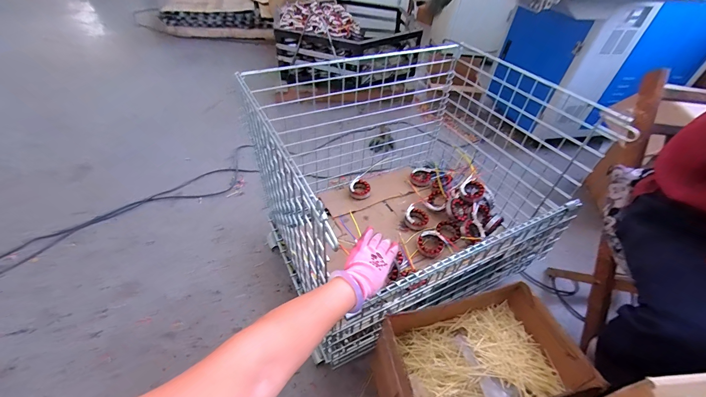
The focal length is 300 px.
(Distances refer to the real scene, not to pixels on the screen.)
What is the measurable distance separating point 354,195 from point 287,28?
1226mm

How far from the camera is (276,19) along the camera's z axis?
1990mm

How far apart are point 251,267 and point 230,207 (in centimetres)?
33.3

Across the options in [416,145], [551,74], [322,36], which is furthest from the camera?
[322,36]

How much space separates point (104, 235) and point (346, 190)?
944 millimetres

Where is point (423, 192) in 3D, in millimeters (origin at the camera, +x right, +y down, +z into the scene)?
(280, -25, 1200)

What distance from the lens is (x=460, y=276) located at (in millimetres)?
763

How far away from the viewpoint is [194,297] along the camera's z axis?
0.998m

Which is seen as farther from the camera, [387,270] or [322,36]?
[322,36]

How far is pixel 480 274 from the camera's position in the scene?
0.818 metres

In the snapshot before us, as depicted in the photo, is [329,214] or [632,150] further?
[329,214]

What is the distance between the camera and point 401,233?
105.6 centimetres

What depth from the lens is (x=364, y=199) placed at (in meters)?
1.170

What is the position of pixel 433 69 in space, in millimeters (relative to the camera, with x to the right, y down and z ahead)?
(284, -457, 1067)

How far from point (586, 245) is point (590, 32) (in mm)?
885

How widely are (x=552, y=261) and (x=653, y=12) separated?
1.083m

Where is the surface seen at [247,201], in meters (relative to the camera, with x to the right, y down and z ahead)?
(-0.460, 0.014, 1.319)

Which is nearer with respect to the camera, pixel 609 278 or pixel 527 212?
pixel 609 278

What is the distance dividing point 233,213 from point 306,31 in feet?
3.794

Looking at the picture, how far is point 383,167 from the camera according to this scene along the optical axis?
4.243ft

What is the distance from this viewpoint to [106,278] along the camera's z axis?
1.024 m

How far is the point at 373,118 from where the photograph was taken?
3.600ft

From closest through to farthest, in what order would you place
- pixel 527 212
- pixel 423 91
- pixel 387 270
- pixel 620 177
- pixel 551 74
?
pixel 387 270 < pixel 620 177 < pixel 527 212 < pixel 423 91 < pixel 551 74
